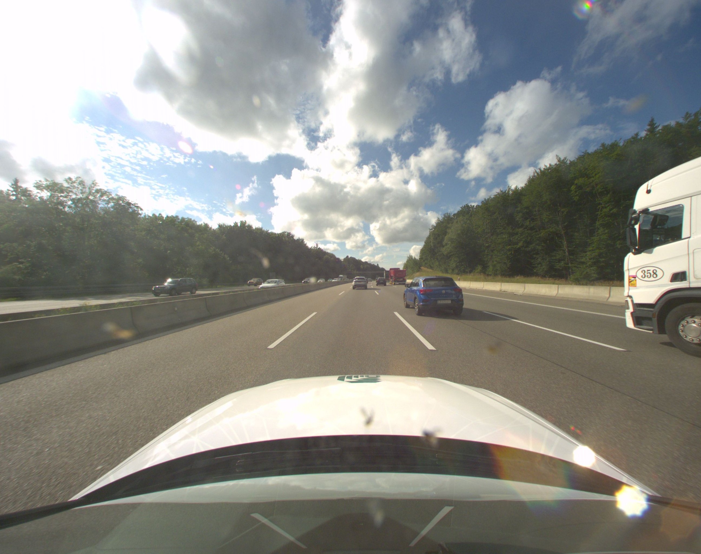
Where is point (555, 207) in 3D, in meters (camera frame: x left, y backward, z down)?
(-35.69, -46.72, -12.02)

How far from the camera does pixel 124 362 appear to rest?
16.4ft

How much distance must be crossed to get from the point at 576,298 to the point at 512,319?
952 cm

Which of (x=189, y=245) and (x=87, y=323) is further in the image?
(x=189, y=245)

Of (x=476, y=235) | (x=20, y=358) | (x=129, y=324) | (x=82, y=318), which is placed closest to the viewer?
(x=20, y=358)

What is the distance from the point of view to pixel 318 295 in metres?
23.1

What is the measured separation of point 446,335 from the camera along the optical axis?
677 cm

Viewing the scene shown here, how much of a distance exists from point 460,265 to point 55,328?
81.1 m

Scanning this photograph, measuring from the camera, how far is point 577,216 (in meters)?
46.4

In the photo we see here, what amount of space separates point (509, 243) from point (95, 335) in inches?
2584

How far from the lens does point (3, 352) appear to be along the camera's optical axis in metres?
4.68

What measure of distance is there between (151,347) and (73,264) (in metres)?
36.3

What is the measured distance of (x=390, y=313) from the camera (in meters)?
10.9

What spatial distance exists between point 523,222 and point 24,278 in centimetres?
7423

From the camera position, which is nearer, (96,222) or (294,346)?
(294,346)

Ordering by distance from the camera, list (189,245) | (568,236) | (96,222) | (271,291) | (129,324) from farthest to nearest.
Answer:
(568,236)
(189,245)
(96,222)
(271,291)
(129,324)

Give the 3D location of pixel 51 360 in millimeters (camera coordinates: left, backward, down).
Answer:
(5936, -5117, 1645)

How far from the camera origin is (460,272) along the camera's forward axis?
78206 millimetres

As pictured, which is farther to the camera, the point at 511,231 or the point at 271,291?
the point at 511,231

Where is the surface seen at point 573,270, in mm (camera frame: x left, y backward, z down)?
(-38094, -45815, -862)

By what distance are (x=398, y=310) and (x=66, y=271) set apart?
3896 centimetres

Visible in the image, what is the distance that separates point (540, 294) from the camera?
18283 mm

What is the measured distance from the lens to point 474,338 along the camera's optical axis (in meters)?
6.34
